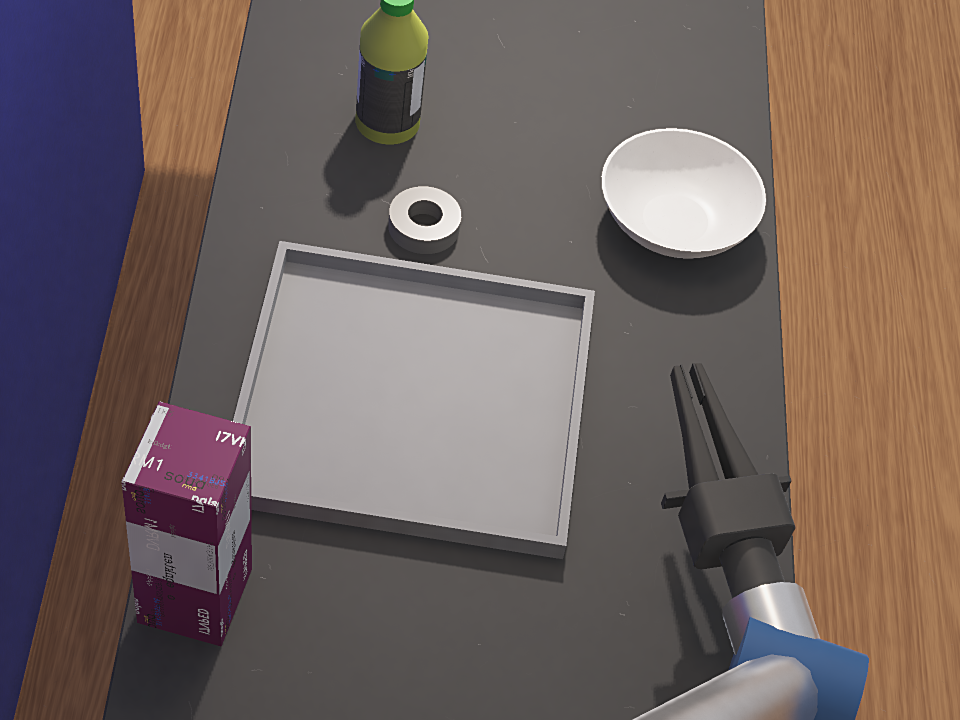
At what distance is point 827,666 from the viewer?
1.271m

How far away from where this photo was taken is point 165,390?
246.0 cm

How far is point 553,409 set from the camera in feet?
5.055

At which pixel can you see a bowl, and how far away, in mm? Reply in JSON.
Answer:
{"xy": [682, 192], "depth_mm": 1707}

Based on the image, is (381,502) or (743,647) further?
(381,502)

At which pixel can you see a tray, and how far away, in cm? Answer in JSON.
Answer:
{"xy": [417, 399], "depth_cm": 153.3}

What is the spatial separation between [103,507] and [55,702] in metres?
0.279

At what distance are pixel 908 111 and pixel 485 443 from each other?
5.424 feet

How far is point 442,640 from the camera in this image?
140.0cm

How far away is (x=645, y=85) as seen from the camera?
5.897 feet

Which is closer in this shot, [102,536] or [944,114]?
[102,536]

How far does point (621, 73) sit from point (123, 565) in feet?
3.092

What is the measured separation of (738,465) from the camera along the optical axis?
1387 millimetres

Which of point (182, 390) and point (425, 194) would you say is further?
point (425, 194)

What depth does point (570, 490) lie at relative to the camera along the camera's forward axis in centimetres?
147.1

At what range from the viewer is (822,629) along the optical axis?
2.333 meters

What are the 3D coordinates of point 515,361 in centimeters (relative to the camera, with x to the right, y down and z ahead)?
(3.1, 0.1, 156.8)

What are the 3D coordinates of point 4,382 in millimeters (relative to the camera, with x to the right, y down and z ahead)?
(-502, 24, 1907)

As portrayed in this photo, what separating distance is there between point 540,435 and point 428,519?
0.139m
